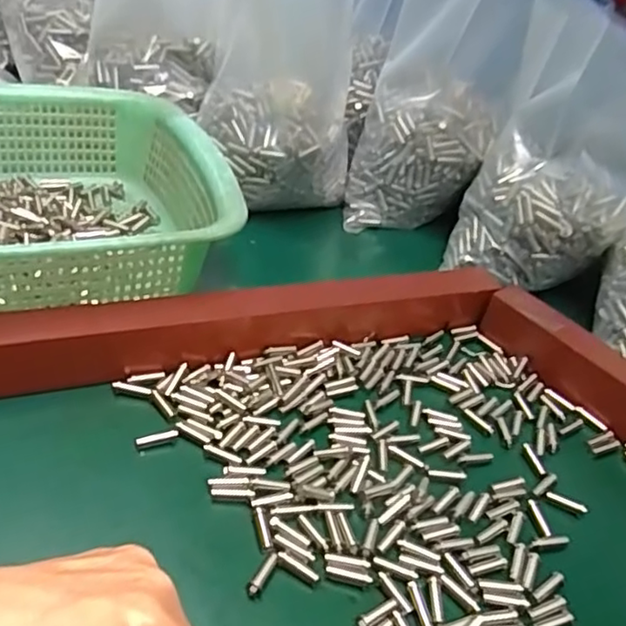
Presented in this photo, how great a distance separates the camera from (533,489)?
0.352m

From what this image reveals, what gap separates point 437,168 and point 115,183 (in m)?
0.259

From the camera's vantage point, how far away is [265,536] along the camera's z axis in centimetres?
30.3

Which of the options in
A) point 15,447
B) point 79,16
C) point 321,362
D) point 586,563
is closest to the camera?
point 15,447

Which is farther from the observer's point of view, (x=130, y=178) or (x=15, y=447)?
(x=130, y=178)

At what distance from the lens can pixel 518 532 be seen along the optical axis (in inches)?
12.86

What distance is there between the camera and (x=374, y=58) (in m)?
0.572

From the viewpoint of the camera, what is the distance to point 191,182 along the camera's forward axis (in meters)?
0.462

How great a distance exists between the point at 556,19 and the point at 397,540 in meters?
0.354

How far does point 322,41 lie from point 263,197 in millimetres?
131

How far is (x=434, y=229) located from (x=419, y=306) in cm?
13.8

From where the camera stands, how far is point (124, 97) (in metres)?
0.503

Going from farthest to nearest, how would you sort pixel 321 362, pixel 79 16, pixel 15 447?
1. pixel 79 16
2. pixel 321 362
3. pixel 15 447

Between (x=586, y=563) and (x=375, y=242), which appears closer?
(x=586, y=563)

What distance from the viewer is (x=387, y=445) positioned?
1.171ft

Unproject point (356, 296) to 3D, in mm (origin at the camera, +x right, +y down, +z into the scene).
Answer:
(27, -11, 405)

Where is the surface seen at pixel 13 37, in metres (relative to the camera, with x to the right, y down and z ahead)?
(-0.288, -0.265, 0.611)

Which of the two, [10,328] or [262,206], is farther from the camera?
[262,206]

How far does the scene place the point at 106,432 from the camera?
337 mm

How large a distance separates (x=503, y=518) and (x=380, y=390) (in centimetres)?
10.2

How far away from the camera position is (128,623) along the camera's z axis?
0.195 metres

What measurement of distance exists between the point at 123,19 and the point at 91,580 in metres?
0.450

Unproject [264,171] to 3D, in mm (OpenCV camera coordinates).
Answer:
(-38, -111, 501)
